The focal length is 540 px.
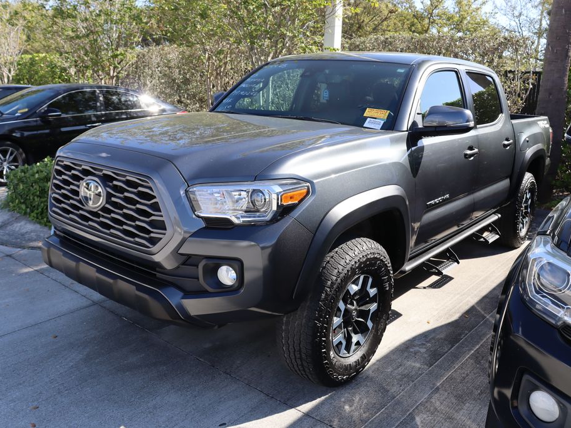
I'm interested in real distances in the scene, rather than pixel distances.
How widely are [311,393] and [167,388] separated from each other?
81 centimetres

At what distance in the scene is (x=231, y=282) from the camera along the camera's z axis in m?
2.53

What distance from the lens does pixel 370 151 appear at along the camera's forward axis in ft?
10.1

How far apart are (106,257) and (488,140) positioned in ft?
10.0

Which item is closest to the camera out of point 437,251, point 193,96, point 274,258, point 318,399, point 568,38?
point 274,258

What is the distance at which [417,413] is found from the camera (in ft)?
9.41

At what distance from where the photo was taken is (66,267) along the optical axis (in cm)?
306

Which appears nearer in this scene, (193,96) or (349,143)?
(349,143)

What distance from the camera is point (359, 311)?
3.14 meters

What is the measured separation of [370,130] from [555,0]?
4916mm

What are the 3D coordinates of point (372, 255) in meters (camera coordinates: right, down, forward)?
(0.48, 0.23, 2.99)

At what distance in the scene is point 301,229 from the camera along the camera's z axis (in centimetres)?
259

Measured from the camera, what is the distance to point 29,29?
49.6ft

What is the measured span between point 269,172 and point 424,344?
1.75 meters

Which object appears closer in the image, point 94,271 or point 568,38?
point 94,271

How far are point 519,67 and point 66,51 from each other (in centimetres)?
975

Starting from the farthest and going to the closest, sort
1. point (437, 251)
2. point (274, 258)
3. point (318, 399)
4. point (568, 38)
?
point (568, 38) > point (437, 251) > point (318, 399) > point (274, 258)

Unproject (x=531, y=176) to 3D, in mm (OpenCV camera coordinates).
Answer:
(2414, -369, 5275)

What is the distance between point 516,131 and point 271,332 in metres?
2.92

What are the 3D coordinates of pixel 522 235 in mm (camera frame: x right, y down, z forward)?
(2416, 224, 5490)

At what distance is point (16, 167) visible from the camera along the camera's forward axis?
803 cm

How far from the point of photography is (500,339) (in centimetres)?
204

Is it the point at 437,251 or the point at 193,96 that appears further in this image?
the point at 193,96
